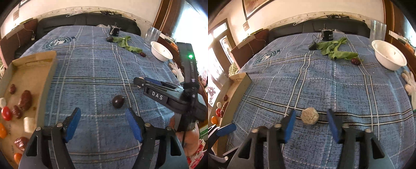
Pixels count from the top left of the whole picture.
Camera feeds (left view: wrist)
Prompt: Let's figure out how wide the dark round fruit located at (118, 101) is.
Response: My estimate is 0.023 m.

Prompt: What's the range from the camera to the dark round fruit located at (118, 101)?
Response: Looks like 0.137 m.

